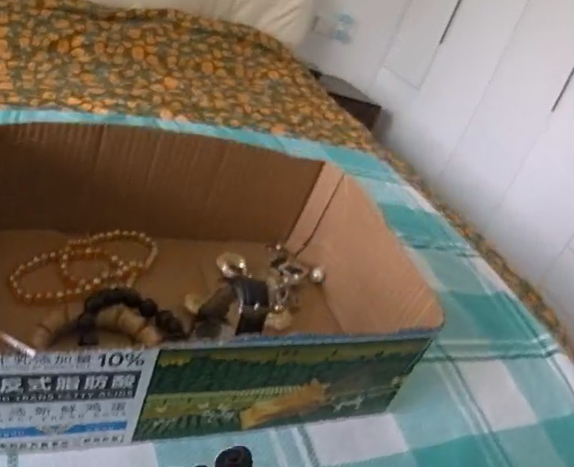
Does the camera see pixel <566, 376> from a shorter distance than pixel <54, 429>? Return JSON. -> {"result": false}
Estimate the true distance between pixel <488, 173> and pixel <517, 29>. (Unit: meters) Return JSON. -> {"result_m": 0.65}
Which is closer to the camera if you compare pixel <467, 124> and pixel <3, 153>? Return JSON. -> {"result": "pixel <3, 153>"}
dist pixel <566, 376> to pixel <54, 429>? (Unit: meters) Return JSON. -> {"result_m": 0.47}
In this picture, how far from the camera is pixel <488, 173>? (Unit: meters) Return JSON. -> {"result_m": 2.09}
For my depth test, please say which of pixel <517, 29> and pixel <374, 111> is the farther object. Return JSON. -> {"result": "pixel <374, 111>"}
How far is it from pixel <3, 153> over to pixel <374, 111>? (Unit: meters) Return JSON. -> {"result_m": 2.38}
